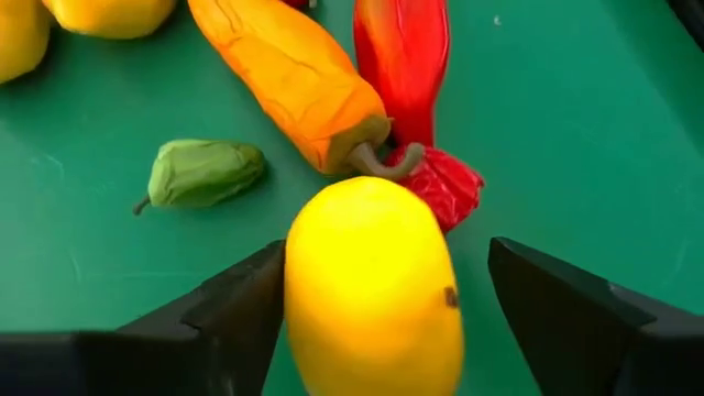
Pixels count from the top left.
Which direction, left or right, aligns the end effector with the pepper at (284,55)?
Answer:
Left
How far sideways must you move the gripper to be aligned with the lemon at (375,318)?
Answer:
Left 0.2 inches
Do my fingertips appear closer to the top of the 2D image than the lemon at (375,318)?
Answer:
Yes
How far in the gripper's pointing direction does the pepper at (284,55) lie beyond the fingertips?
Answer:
1.2 inches
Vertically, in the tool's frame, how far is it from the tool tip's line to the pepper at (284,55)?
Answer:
Up 2.3 inches
